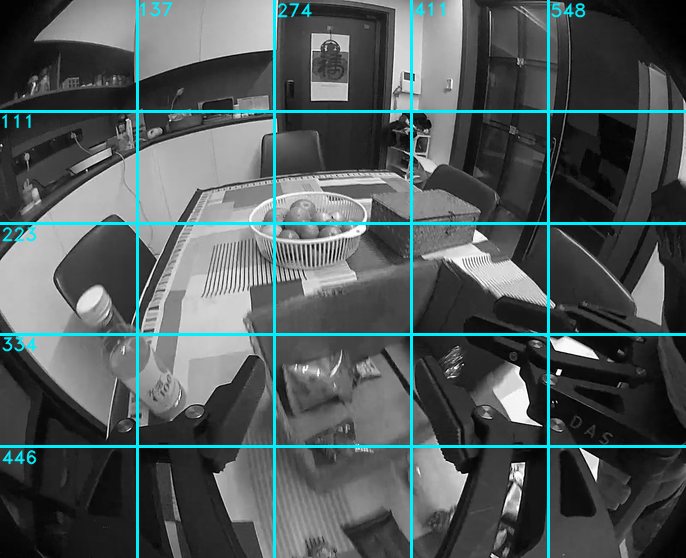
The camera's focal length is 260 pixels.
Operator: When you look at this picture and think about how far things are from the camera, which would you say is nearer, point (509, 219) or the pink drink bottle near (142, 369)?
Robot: pink drink bottle near (142, 369)
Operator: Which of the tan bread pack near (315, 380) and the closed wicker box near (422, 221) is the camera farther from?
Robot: closed wicker box
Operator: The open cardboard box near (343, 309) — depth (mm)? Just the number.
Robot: 266
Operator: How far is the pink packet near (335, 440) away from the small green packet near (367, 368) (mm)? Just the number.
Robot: 107
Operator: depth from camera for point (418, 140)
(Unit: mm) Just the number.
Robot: 1862
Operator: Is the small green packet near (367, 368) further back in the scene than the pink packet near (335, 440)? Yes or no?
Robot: yes
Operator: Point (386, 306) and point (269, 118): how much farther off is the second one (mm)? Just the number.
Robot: 1180
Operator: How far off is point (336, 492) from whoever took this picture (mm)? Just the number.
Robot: 227
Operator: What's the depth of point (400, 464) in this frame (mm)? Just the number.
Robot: 252
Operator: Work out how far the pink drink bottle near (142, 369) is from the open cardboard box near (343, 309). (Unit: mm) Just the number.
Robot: 234
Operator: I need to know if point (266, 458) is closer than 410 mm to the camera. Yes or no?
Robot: yes
